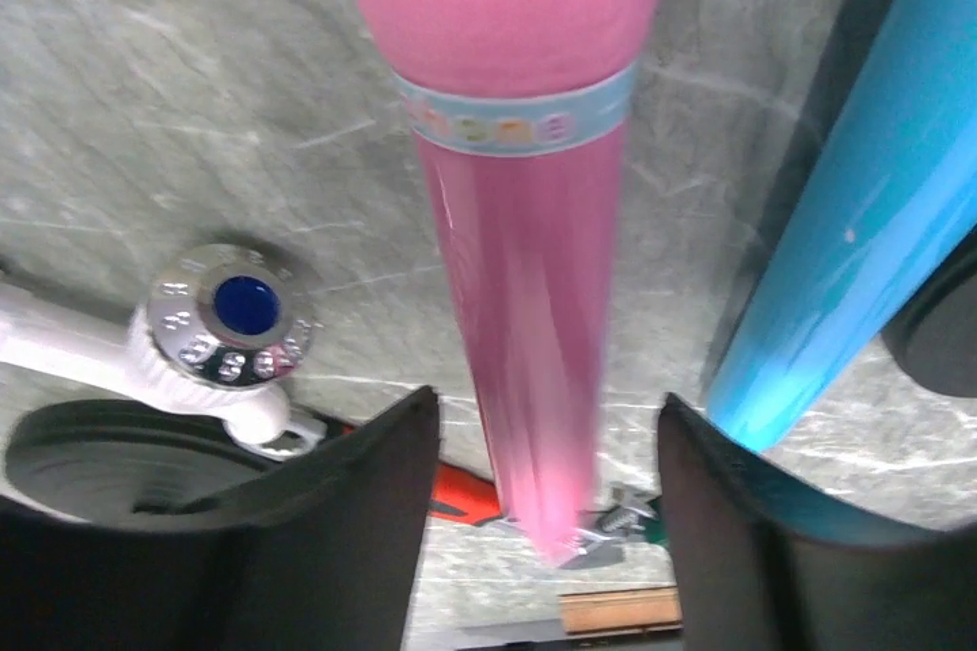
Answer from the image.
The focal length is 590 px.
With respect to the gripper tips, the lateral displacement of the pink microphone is 0.003 meters left.
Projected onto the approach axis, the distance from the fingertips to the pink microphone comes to 0.006 meters.
